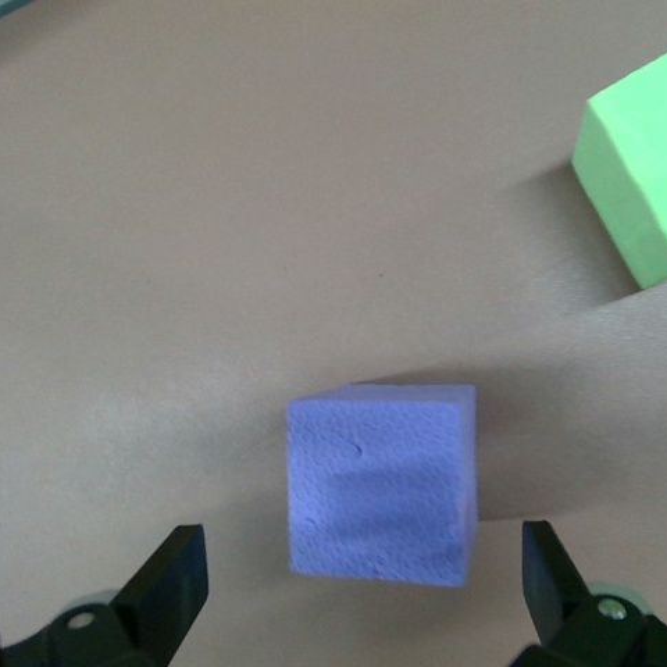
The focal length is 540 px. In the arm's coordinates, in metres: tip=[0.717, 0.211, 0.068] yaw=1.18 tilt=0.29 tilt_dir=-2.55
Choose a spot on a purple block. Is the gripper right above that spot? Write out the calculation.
Purple block: pixel (381, 482)
Spot straight below the gripper: (365, 531)
Gap right in the picture ~ 0.006 m
Gap up in the picture ~ 0.014 m
Picture right, in the arm's axes = (cos(yaw), sin(yaw)) = (cos(1.18), sin(1.18)) = (0.381, 0.925)
Picture up, in the arm's axes = (-sin(yaw), cos(yaw)) = (-0.925, 0.381)
Move = gap right * picture right + gap up * picture up = 0.006 * (0.381, 0.925) + 0.014 * (-0.925, 0.381) = (-0.011, 0.011) m
New position = tip + move = (0.717, 0.211) + (-0.011, 0.011) = (0.706, 0.222) m
Distance to move = sqrt((-0.011)**2 + 0.011**2) = 0.016 m
Lined up (within 0.02 m)? 0.016 < 0.02, so yes
